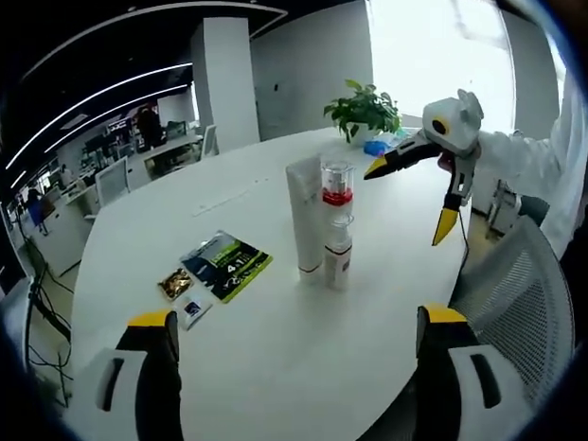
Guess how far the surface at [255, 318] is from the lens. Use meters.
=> about 0.25 meters
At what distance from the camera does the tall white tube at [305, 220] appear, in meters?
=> about 0.23 meters
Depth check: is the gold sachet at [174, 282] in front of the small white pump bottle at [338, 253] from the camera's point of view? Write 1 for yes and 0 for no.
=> 0
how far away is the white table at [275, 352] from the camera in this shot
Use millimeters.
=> about 209 millimeters
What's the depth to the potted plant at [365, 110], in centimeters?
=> about 82 centimeters
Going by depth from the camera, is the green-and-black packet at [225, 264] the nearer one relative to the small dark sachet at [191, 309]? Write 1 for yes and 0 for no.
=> 0
